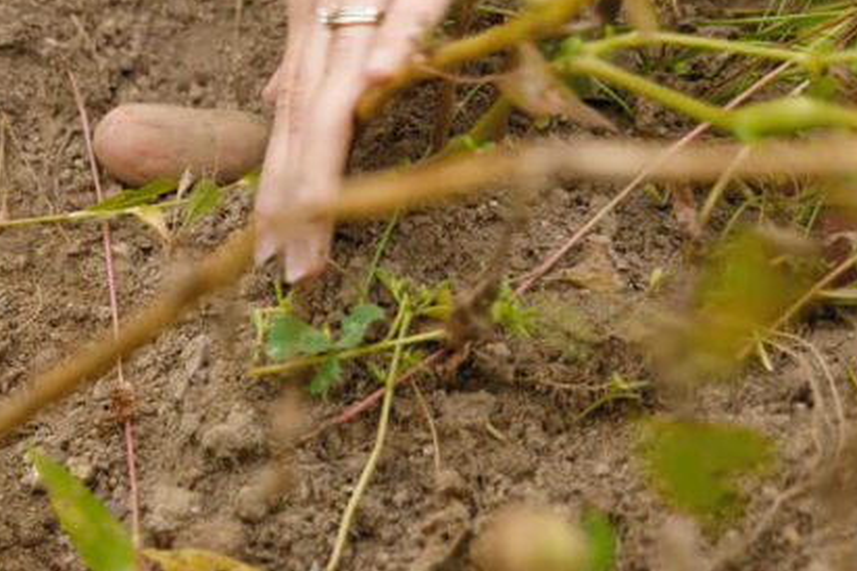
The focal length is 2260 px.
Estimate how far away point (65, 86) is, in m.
0.72
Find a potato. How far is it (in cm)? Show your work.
Position in the image: (178, 142)
Endpoints: (92, 142), (267, 142)
Size in pixels = 267 − 92 = 175 px
Real size ≈ 5.2 cm
Depth = focal length × real size / size in pixels = 2260 × 5.2 / 175 = 67.2 cm
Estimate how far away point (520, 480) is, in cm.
60.0
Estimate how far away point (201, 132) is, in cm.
67.8
